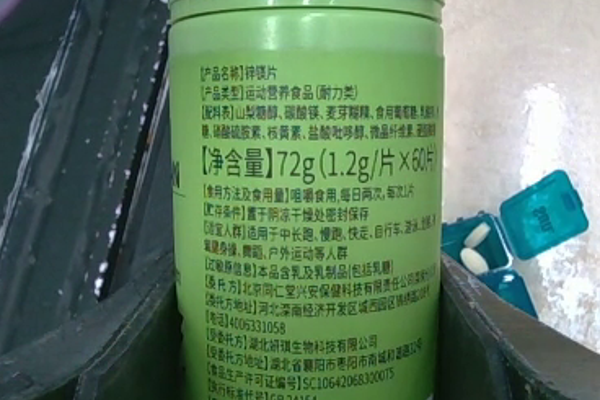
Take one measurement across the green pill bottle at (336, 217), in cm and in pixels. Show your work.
True size: about 4.5 cm
Edge pixels: (175, 217), (439, 217)
Apparent size = 439 - 175 = 264 px
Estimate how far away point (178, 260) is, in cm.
11.2
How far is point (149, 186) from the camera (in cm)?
34.9
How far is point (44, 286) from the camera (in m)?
0.333
